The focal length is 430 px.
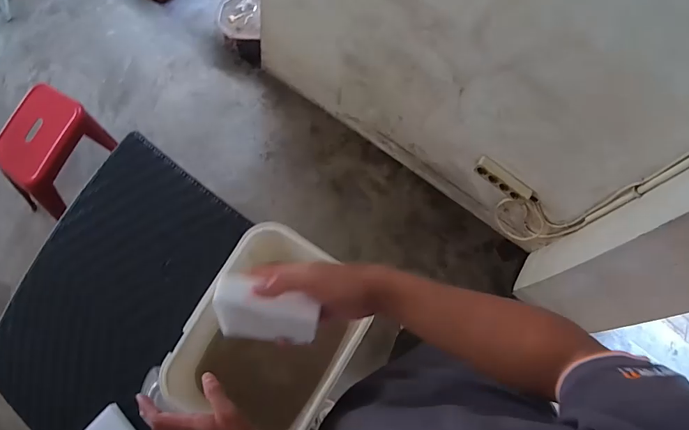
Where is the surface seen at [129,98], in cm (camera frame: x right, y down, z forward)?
(-98.4, -51.4, 171.9)

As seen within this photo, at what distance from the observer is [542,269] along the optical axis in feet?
4.566

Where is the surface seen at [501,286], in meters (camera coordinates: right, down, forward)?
(0.592, 0.273, 1.550)

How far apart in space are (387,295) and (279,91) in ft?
5.091

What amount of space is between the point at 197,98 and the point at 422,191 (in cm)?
102.9

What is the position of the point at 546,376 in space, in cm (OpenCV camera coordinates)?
(18.7, 15.5, 35.7)

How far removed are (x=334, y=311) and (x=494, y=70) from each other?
0.855m

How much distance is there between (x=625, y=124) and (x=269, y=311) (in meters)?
0.952

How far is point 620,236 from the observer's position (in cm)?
95.7

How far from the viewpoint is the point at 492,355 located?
38.2cm

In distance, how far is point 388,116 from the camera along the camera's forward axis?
4.920 ft

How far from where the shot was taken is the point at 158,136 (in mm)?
1625

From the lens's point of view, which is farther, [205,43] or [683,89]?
[205,43]

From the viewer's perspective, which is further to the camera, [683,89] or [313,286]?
[683,89]

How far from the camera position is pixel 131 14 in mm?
1914

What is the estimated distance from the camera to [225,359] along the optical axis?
2.167ft

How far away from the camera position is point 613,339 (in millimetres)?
1541

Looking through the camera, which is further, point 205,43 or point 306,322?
point 205,43

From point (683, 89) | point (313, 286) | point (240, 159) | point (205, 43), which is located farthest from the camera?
point (205, 43)

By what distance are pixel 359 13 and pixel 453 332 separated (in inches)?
41.23

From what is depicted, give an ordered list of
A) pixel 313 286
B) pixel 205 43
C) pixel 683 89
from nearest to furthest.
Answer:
1. pixel 313 286
2. pixel 683 89
3. pixel 205 43

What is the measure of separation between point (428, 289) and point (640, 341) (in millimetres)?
1932

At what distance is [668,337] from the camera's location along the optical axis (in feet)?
5.711
